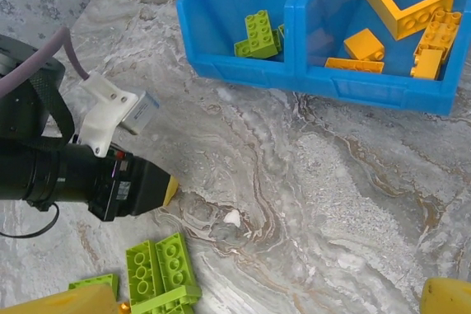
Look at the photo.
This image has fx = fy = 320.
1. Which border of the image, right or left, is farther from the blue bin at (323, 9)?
left
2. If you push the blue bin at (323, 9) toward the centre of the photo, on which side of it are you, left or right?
right
